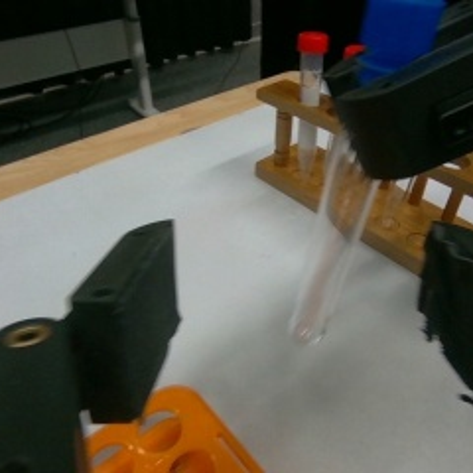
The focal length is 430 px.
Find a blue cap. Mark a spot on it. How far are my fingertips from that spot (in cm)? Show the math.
Where the fingertips would meet: at (296, 265), depth ≈ 11.4 cm
Blue cap: at (401, 24), depth ≈ 9.5 cm
Ahead = object depth − fingertip depth = 9.5 − 11.4 = -1.9 cm
Right of the fingertips ≈ 2.2 cm
Down from the fingertips ≈ -5.5 cm
Straight-line distance = √(ahead² + right² + down²) = √((-1.9)² + 2.2² + (-5.5)²) = 6.2 cm
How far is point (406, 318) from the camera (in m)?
0.283
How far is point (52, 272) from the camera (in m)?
0.311
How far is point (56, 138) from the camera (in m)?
1.728
